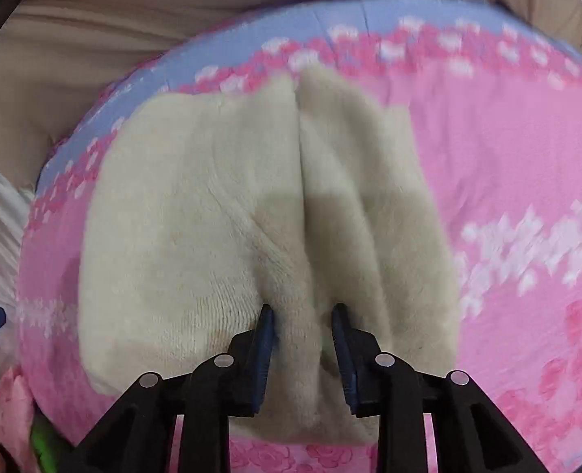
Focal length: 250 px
Operator: What's the z-distance of the small cream knit garment at (235,230) from the camera?
Robot: 14.0 centimetres.
Operator: The small cream knit garment at (235,230) to pixel (475,245), how far?
Robot: 15.6 centimetres.
Operator: Find the distance between pixel (163,202) and the camera.
Robot: 15.8 centimetres.
Operator: Checking: how far is pixel (487,344) from my camera right now?
Robot: 11.6 centimetres.
Operator: Roughly how far is pixel (460,233) from pixel (169,285) in the actual scene?
Robot: 19.2 centimetres.
Operator: quick q: pixel (460,233) under 35 centimetres from the cam?
Robot: Yes.
Operator: the depth at pixel (264,242)?
Robot: 13.3 centimetres.
Operator: What is the distance between the camera and pixel (475,245)?
Robot: 13.7 centimetres.
